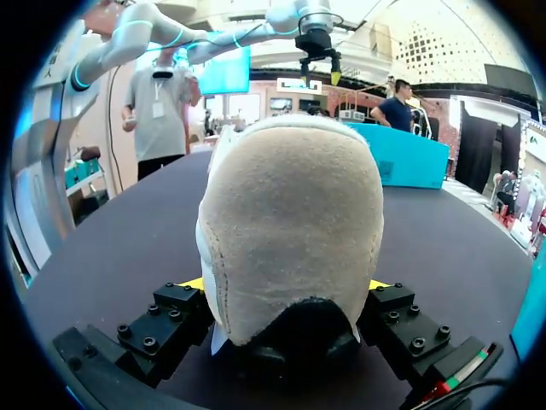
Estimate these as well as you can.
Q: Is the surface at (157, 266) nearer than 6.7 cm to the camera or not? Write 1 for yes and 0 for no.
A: 0
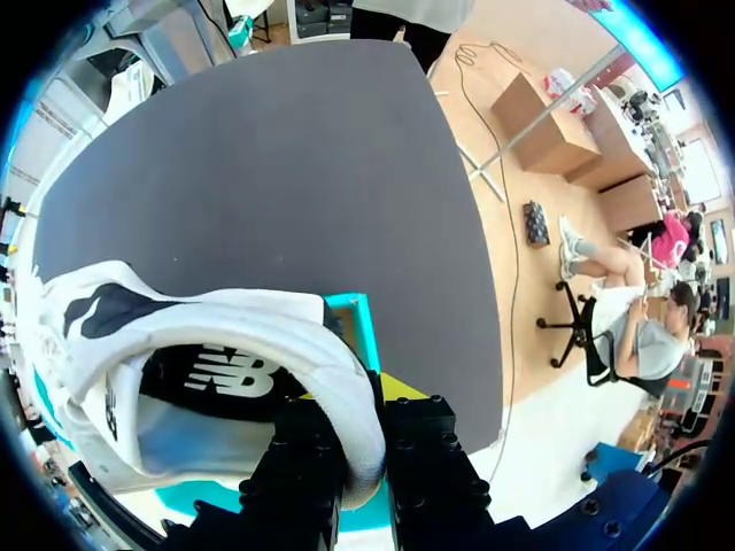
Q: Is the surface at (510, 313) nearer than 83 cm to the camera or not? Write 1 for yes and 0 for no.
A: 0
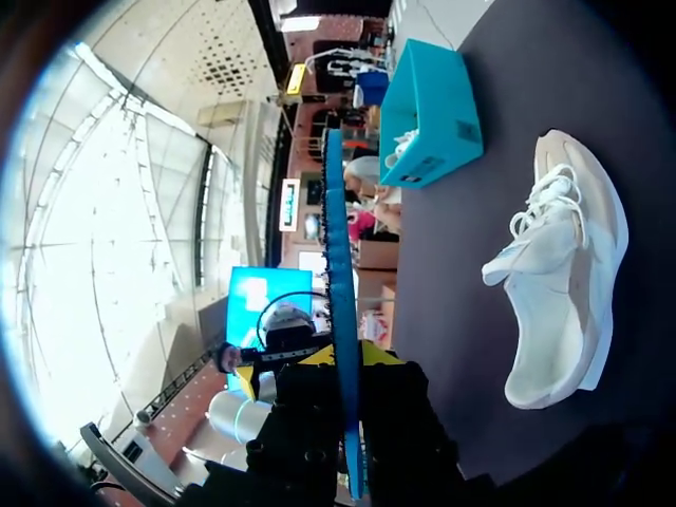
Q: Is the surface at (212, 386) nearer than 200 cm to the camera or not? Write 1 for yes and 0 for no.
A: 0
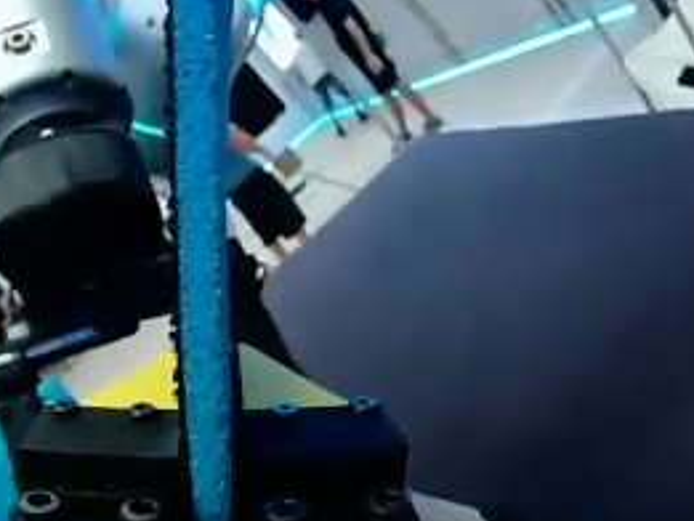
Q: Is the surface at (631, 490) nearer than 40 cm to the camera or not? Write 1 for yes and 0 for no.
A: 1
